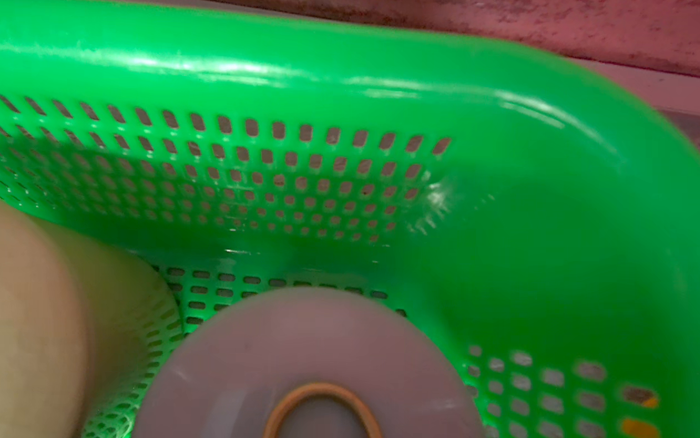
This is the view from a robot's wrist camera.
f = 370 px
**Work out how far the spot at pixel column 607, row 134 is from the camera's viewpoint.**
About 9.6cm.

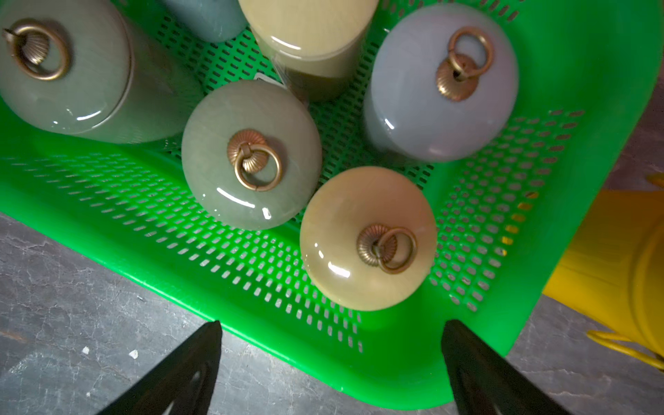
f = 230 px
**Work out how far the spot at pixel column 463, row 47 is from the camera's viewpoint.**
About 11.8cm.

